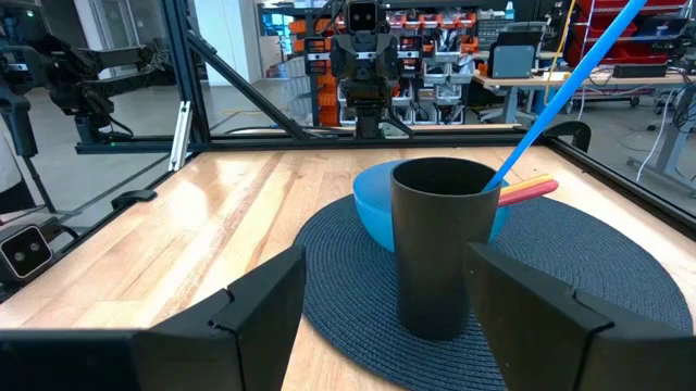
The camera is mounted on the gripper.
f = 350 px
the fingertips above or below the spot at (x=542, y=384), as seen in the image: above
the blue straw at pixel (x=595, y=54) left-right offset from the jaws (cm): 12.8 right
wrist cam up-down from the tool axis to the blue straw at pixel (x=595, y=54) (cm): 6.2 up
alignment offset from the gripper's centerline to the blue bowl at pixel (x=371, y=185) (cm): 1.4 right, 8.2 down
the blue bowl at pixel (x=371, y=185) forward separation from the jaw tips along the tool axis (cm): 31.1
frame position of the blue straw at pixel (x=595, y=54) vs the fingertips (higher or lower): higher
